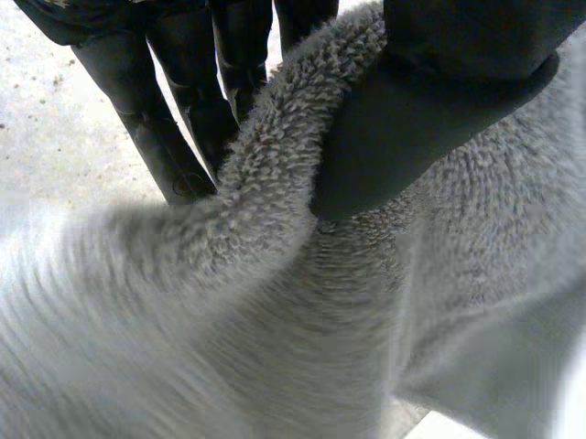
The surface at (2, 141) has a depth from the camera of 0.499 m.
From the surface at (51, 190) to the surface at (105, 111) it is 0.140 m.
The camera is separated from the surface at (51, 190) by 0.512 m.
